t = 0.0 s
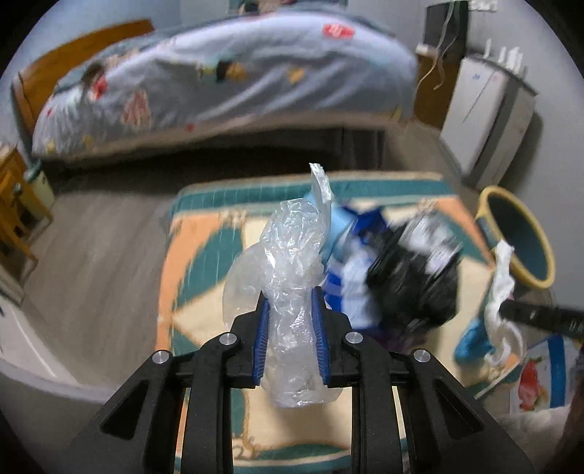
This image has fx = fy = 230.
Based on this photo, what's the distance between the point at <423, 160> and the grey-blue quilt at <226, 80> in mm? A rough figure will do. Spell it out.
Eight hundred eighty-nine millimetres.
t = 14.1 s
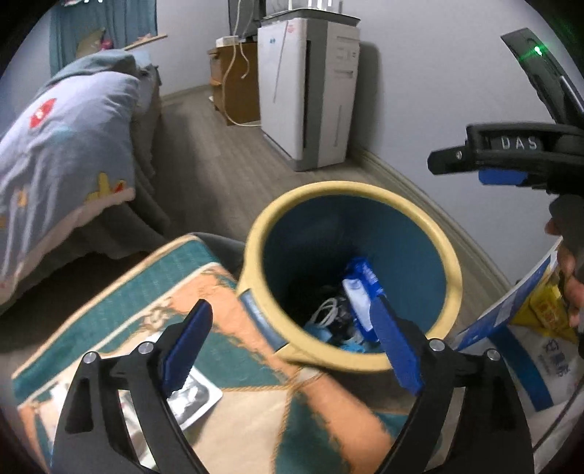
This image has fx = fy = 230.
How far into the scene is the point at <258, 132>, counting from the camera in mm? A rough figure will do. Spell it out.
One thousand eighty-two millimetres.
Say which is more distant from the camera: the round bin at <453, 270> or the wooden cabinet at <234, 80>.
The wooden cabinet.
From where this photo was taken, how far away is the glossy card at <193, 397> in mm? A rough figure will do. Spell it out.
One hundred fifty-six millimetres.
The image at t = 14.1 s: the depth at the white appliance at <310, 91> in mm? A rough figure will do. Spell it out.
Five hundred ninety-three millimetres.
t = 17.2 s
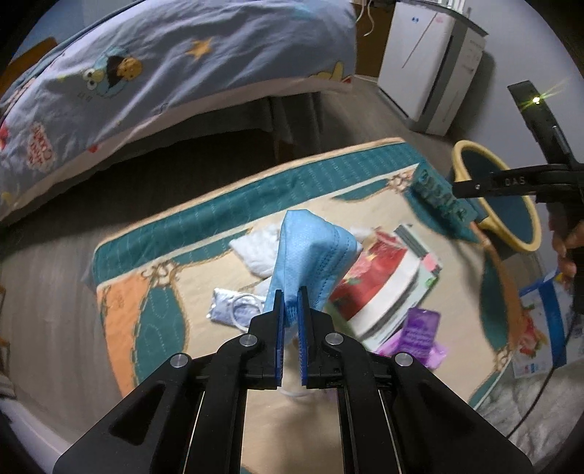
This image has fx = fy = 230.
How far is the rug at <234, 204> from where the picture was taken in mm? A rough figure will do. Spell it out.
Two hundred forty-eight millimetres.
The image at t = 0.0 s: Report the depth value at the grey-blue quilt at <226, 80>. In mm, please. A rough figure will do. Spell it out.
Four hundred fifty-five millimetres.
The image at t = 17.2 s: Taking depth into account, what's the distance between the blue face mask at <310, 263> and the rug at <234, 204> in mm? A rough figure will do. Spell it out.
One hundred sixty-two millimetres.
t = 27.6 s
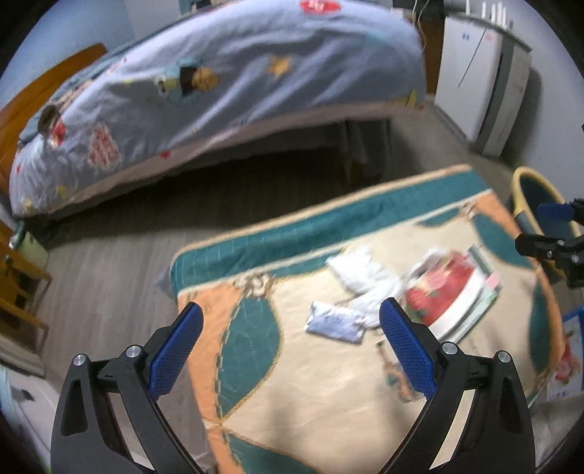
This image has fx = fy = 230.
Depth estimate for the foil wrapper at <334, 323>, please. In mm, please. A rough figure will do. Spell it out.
Two hundred nine millimetres.
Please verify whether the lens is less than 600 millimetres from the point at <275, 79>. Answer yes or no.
Yes.
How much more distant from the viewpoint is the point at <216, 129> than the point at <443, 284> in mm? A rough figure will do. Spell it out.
Two hundred ten millimetres.
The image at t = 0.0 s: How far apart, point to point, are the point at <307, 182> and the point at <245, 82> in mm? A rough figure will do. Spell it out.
Three hundred forty-three millimetres.
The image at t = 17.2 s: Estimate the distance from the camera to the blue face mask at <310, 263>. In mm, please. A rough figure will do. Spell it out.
One hundred fourteen millimetres.
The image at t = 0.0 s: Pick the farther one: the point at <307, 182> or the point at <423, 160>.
The point at <423, 160>.
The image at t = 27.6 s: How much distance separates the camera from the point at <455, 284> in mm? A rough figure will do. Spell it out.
One hundred eighty-six millimetres.
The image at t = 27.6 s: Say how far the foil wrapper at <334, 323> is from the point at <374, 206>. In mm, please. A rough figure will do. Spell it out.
One hundred sixty-three millimetres.
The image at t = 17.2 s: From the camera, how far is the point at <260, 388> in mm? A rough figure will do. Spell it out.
Sixty-three millimetres.
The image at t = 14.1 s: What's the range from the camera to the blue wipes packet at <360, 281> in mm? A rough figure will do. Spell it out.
Four hundred two millimetres.
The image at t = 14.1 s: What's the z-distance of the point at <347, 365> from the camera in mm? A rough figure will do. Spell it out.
One hundred sixty millimetres.
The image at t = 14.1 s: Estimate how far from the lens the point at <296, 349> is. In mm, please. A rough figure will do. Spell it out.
One hundred seventy-three millimetres.
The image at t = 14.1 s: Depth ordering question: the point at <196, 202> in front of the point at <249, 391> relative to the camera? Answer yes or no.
No.
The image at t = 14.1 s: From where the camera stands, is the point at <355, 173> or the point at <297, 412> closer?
The point at <297, 412>.
